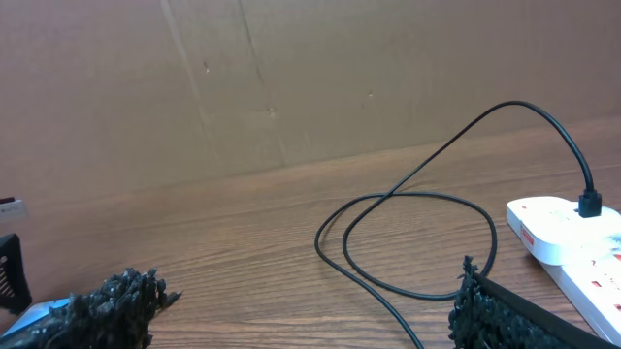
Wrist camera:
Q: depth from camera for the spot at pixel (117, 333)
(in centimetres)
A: 7.9 cm.
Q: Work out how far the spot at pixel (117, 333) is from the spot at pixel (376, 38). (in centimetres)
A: 55.7 cm.
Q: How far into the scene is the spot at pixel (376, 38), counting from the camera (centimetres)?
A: 53.6 cm.
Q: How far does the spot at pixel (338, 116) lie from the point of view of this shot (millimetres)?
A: 603 mm.
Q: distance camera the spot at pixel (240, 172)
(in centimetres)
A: 68.1 cm.
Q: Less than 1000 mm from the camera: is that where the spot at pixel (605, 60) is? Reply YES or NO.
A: YES.
